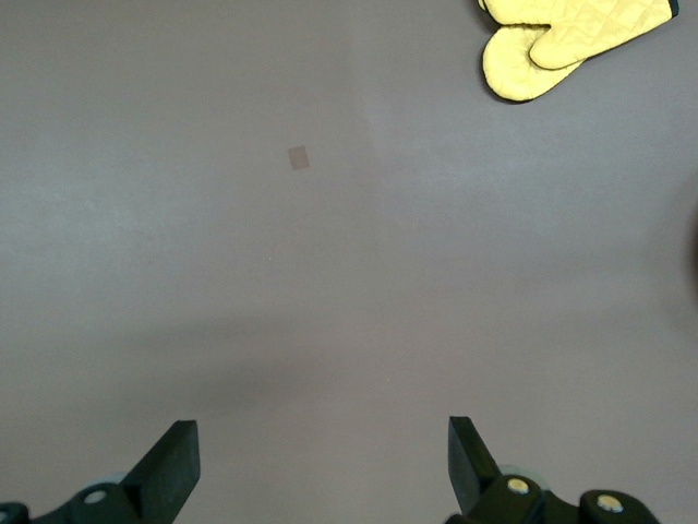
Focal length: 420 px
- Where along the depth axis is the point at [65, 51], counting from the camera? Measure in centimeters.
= 56.1
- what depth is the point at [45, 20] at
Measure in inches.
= 21.9
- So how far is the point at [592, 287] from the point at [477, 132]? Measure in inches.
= 10.5
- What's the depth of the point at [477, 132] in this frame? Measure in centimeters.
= 56.6
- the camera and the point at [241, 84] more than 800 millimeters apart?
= No.
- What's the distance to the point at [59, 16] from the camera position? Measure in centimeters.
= 55.7
